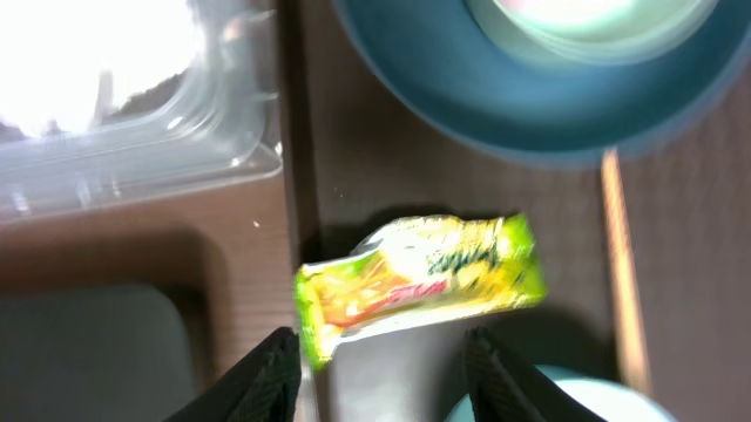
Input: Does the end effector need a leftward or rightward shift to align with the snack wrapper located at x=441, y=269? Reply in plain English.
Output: Measured against the claw, the snack wrapper located at x=441, y=269 lies right.
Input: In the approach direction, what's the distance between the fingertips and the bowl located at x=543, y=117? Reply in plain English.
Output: For the fingertips to be even with the bowl located at x=543, y=117, the arm must advance 12.9cm.
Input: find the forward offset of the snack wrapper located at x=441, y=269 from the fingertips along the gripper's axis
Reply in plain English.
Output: The forward offset of the snack wrapper located at x=441, y=269 from the gripper's fingertips along the gripper's axis is 9.8cm.
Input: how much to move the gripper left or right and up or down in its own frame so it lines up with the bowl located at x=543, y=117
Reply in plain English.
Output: To line the gripper up with the bowl located at x=543, y=117 in its own frame, it should move 8.7cm right and 2.9cm up.
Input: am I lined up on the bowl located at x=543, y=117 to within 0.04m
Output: no
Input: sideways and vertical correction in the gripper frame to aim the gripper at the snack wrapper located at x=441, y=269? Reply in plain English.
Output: Aligning the claw with the snack wrapper located at x=441, y=269 in the gripper's own frame takes 3.4cm right and 4.5cm down.
